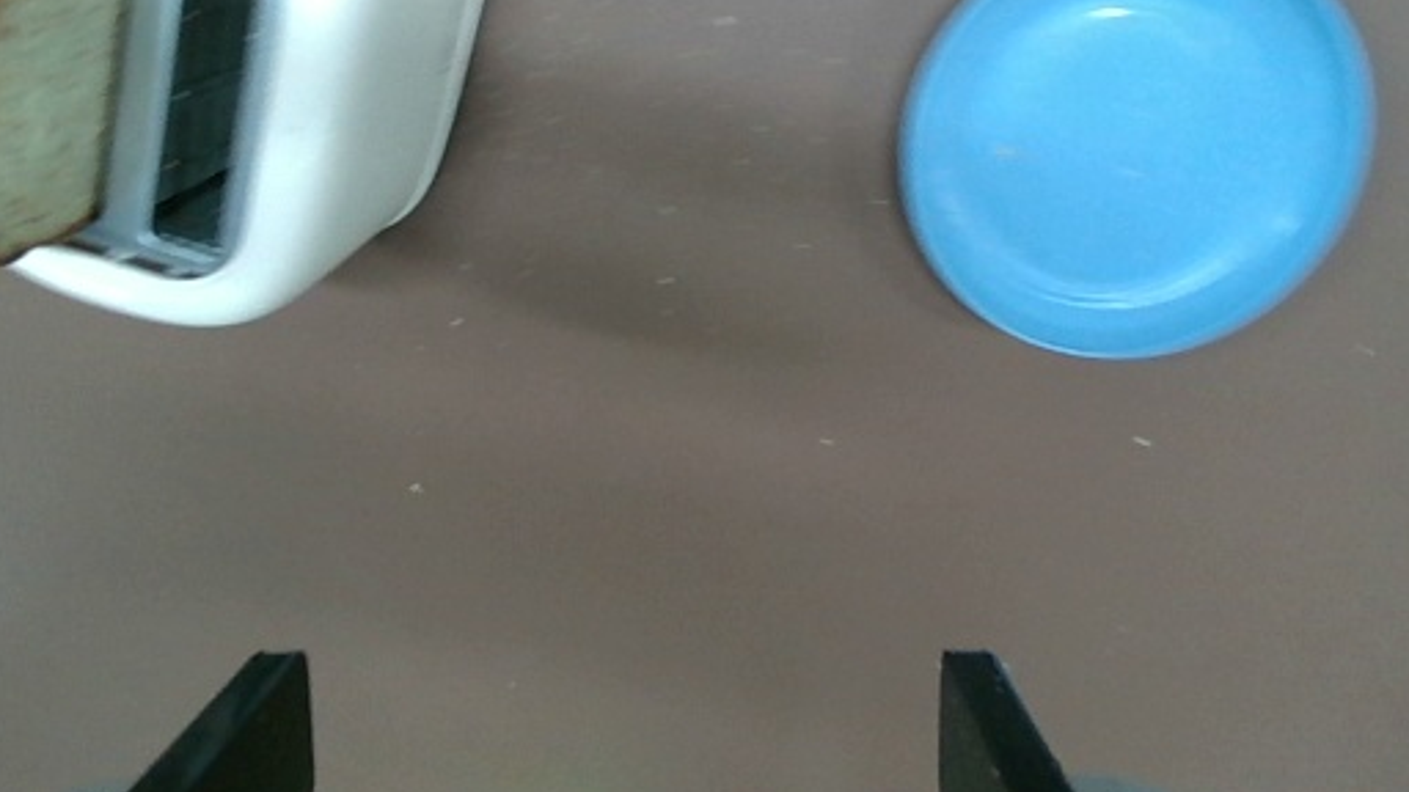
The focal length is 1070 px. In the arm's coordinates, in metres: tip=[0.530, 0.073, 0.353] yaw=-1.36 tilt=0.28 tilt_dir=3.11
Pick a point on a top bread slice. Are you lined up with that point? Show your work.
Top bread slice: at (6, 17)
Spot straight below the gripper: (724, 133)
Offset right in the image ≈ -0.181 m
Offset up in the image ≈ 0.084 m
Image right, in the arm's axes = (cos(yaw), sin(yaw)) = (cos(-1.36), sin(-1.36)) = (0.209, -0.978)
Image up, in the arm's axes = (-sin(yaw), cos(yaw)) = (0.978, 0.209)
Move = offset right * image right + offset up * image up = -0.181 * (0.209, -0.978) + 0.084 * (0.978, 0.209) = (0.044, 0.195) m
New position = tip + move = (0.530, 0.073) + (0.044, 0.195) = (0.574, 0.268) m
Distance to move = sqrt(0.044^2 + 0.195^2) = 0.200 m
Lined up (within 0.02 m)? 0.200 >= 0.02, so no
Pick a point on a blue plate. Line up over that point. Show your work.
Blue plate: at (1137, 119)
Spot straight below the gripper: (724, 133)
Offset right in the image ≈ 0.188 m
Offset up in the image ≈ 0.007 m
Image right, in the arm's axes = (cos(yaw), sin(yaw)) = (cos(-1.36), sin(-1.36)) = (0.209, -0.978)
Image up, in the arm's axes = (-sin(yaw), cos(yaw)) = (0.978, 0.209)
Move = offset right * image right + offset up * image up = 0.188 * (0.209, -0.978) + 0.007 * (0.978, 0.209) = (0.046, -0.182) m
New position = tip + move = (0.530, 0.073) + (0.046, -0.182) = (0.576, -0.109) m
Distance to move = sqrt(0.046^2 + (-0.182)^2) = 0.188 m
Lined up already (within 0.02 m)? 0.188 >= 0.02, so no
